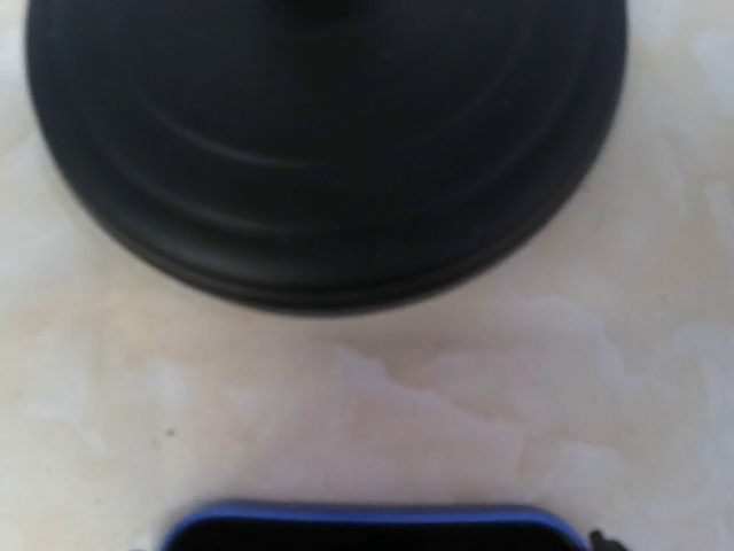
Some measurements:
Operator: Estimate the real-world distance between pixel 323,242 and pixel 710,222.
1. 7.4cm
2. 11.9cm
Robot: 1. 7.4cm
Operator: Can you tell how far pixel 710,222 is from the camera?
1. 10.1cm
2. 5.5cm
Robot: 1. 10.1cm
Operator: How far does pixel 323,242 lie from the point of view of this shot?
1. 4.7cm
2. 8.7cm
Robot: 2. 8.7cm
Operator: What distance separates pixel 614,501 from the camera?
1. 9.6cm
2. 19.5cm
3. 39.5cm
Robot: 1. 9.6cm
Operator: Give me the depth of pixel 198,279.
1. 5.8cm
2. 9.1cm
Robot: 2. 9.1cm
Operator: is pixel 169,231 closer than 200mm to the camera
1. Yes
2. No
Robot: 1. Yes
